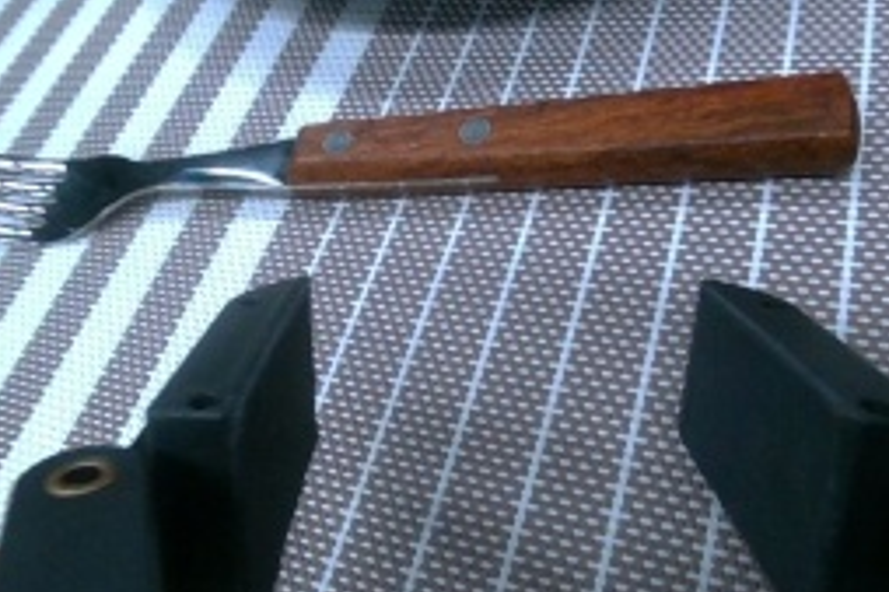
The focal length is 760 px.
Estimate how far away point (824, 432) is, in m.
0.07
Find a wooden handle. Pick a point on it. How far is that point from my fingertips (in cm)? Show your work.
Where the fingertips would meet: pixel (485, 348), depth ≈ 11.2 cm
Wooden handle: pixel (764, 127), depth ≈ 11.9 cm
Forward = object depth − fingertip depth = 11.9 − 11.2 = 0.7 cm
Right of the fingertips ≈ 4.5 cm
Down from the fingertips ≈ -3.4 cm
Total distance = √(forward² + right² + down²) = √(0.7² + 4.5² + (-3.4)²) = 5.7 cm
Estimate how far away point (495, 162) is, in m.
0.13
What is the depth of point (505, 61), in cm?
15.8
